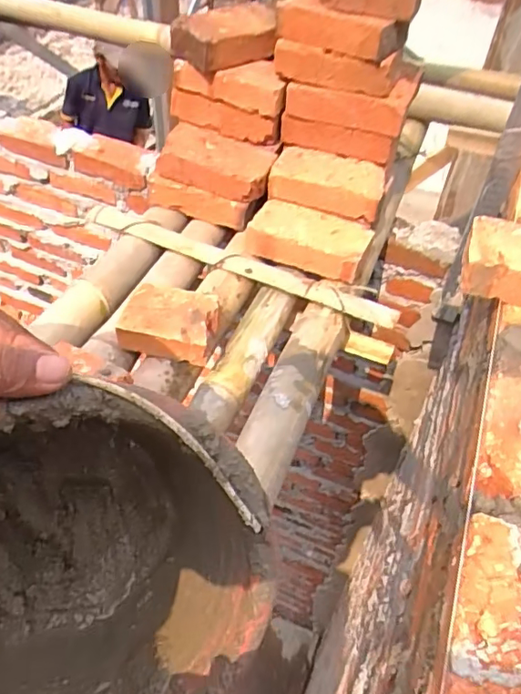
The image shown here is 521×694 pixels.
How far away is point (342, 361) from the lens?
1143 millimetres

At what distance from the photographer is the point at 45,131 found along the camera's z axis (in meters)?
1.127

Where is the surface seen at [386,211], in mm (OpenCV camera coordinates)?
(199, -213, 855)

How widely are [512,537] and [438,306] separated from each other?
610 millimetres

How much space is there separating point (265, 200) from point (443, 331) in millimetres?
411

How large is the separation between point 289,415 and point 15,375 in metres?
0.354

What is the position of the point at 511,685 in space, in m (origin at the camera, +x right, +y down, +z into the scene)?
(0.144, 0.194, 0.311)

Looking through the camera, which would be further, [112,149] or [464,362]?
[112,149]

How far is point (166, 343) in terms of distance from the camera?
592mm

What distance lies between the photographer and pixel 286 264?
2.444ft

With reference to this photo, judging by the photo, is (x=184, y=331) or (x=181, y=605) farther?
(x=184, y=331)

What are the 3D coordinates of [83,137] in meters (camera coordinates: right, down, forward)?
(-0.351, -0.414, 1.076)

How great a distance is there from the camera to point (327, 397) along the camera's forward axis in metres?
1.249

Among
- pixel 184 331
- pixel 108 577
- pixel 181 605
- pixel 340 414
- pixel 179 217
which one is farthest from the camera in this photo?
pixel 340 414

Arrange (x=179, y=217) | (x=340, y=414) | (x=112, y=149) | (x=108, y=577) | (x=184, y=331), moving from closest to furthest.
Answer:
(x=108, y=577) → (x=184, y=331) → (x=179, y=217) → (x=112, y=149) → (x=340, y=414)

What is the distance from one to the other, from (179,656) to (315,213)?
0.567 metres

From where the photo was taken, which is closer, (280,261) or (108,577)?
(108,577)

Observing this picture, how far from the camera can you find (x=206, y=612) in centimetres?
38.1

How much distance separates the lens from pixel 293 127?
776 millimetres

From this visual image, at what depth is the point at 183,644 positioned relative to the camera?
1.242 ft

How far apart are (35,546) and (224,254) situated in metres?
0.450

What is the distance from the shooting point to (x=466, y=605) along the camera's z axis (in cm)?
33.8

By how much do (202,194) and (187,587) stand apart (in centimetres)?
55.1
